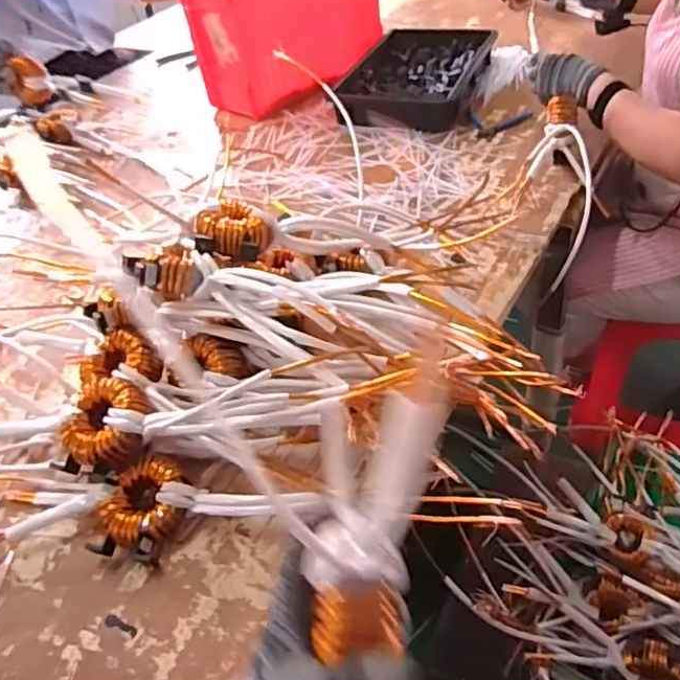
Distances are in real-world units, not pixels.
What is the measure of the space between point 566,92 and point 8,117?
3.585 ft

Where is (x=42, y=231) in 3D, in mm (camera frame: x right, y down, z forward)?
(-479, -176, 1054)

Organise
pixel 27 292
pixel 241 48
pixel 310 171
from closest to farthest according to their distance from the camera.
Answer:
pixel 27 292 < pixel 310 171 < pixel 241 48

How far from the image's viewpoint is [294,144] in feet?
3.631

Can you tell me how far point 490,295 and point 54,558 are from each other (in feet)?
1.745

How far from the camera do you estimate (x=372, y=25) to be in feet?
4.084

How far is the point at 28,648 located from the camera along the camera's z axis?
0.520 metres

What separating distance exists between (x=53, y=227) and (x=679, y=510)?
1.072 metres

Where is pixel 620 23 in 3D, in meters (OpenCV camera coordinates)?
(0.552, -0.620, 1.156)

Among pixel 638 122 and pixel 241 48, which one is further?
pixel 241 48

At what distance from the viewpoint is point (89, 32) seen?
1.617m

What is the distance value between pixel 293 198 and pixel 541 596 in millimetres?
682

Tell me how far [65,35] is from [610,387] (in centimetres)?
152.9

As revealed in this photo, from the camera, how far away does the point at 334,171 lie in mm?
1014

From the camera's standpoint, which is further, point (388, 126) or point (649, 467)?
point (388, 126)

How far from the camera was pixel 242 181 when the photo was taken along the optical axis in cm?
103.4

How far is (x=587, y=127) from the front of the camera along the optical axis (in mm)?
919

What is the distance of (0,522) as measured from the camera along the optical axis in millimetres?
622

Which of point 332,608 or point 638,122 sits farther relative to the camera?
point 638,122

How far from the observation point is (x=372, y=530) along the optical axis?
1.047 feet

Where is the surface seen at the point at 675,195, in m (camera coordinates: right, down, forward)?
(0.554, -0.239, 0.960)

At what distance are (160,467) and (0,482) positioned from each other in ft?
0.653

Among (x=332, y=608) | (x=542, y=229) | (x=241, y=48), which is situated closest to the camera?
(x=332, y=608)
